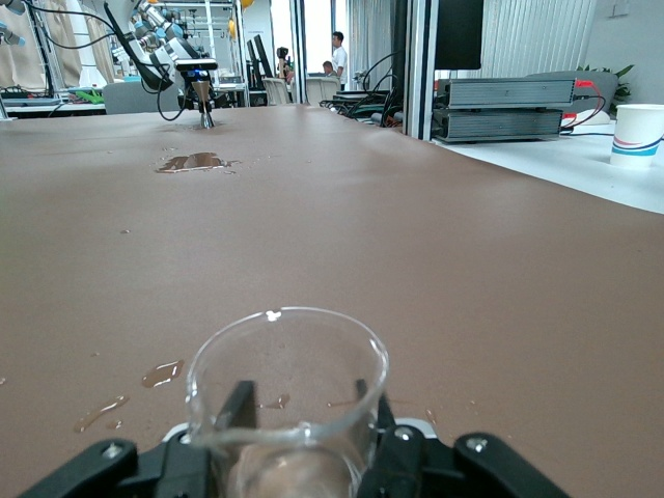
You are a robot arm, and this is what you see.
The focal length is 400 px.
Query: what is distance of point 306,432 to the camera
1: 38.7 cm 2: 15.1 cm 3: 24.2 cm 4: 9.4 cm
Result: 2
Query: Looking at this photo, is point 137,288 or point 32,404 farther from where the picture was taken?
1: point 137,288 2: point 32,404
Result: 1
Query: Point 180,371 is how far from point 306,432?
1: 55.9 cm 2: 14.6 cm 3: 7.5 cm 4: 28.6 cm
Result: 3
